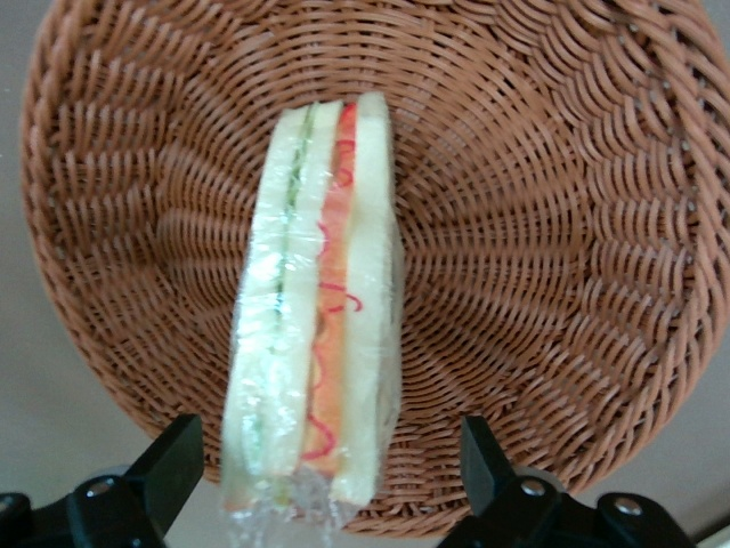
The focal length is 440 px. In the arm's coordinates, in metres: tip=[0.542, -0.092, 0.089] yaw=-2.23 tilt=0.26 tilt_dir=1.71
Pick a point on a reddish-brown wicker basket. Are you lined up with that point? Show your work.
Reddish-brown wicker basket: at (549, 230)
Going straight down, the gripper lands at: (335, 421)
Gap right in the image ~ 0.084 m
Gap up in the image ~ 0.057 m
Image right, in the arm's axes = (cos(yaw), sin(yaw)) = (cos(-2.23), sin(-2.23)) = (-0.612, -0.790)
Image up, in the arm's axes = (-sin(yaw), cos(yaw)) = (0.790, -0.612)
Move = gap right * image right + gap up * image up = 0.084 * (-0.612, -0.790) + 0.057 * (0.790, -0.612) = (-0.006, -0.101) m
Goal = tip + move = (0.542, -0.092) + (-0.006, -0.101) = (0.536, -0.193) m
Length of the move = sqrt((-0.006)**2 + (-0.101)**2) = 0.101 m
Lined up (within 0.02 m)? 0.101 >= 0.02, so no
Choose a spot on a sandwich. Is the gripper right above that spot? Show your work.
Sandwich: at (313, 308)
Going straight down, the gripper lands at: (335, 421)
Gap right in the image ~ -0.004 m
Gap up in the image ~ 0.048 m
Image right, in the arm's axes = (cos(yaw), sin(yaw)) = (cos(-2.23), sin(-2.23)) = (-0.612, -0.790)
Image up, in the arm's axes = (-sin(yaw), cos(yaw)) = (0.790, -0.612)
Move = gap right * image right + gap up * image up = -0.004 * (-0.612, -0.790) + 0.048 * (0.790, -0.612) = (0.040, -0.026) m
Goal = tip + move = (0.542, -0.092) + (0.040, -0.026) = (0.582, -0.118) m
Length of the move = sqrt(0.040**2 + (-0.026)**2) = 0.048 m
Lined up (within 0.02 m)? 0.048 >= 0.02, so no
